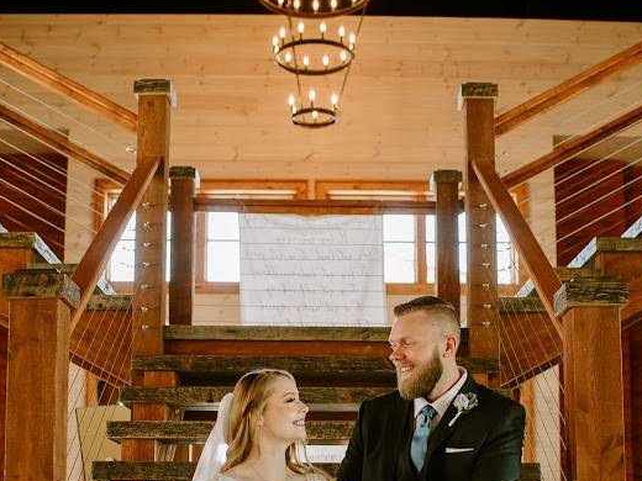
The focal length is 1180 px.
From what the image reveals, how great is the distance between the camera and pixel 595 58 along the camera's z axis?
10.7 meters

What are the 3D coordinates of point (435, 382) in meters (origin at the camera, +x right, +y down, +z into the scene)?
(0.34, 0.42, 3.46)

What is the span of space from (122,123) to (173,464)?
1931 mm

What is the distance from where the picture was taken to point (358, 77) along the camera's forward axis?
420 inches

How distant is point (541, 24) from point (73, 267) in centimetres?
599

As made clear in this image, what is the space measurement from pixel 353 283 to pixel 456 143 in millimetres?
2718

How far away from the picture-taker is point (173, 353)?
219 inches

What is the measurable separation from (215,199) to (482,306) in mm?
1529

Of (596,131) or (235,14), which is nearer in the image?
(596,131)

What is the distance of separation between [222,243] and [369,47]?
2226 millimetres

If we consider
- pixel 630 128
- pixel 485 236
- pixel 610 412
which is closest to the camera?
pixel 610 412

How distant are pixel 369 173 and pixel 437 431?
23.8ft

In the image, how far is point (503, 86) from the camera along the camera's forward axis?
34.8ft

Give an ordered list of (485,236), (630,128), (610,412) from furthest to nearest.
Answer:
(630,128) → (485,236) → (610,412)

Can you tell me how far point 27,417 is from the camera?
364cm

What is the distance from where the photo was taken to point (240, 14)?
10.7 meters

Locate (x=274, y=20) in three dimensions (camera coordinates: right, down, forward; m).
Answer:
(-0.42, -2.00, 10.72)

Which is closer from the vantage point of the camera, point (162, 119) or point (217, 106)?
point (162, 119)

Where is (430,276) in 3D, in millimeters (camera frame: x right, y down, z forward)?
(982, 327, 10601)

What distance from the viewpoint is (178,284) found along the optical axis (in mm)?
5929

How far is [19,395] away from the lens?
12.0 ft

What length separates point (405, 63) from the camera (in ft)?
35.1
